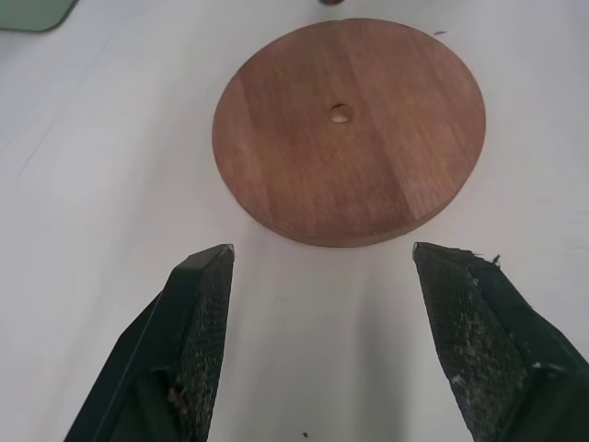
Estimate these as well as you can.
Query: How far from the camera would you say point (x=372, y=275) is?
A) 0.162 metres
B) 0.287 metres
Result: A
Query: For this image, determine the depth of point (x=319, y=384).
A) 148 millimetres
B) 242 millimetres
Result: A
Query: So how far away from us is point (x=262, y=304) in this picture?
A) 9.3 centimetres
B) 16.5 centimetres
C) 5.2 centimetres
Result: B
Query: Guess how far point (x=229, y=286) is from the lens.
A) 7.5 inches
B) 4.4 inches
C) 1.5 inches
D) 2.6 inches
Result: B
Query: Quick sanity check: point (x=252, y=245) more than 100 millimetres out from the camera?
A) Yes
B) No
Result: A
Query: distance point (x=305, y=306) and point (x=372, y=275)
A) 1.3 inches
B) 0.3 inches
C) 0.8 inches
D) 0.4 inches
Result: A
